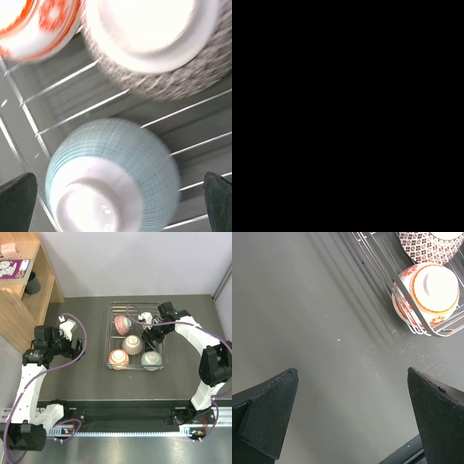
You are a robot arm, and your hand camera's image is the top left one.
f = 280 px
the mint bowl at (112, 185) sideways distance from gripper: left 0.005 m
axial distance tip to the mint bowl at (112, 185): 0.015 m
